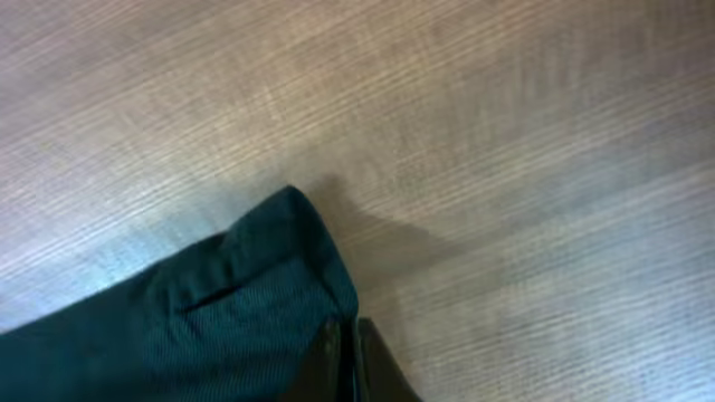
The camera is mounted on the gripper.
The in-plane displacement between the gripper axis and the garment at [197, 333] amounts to 6cm left and 3cm down.
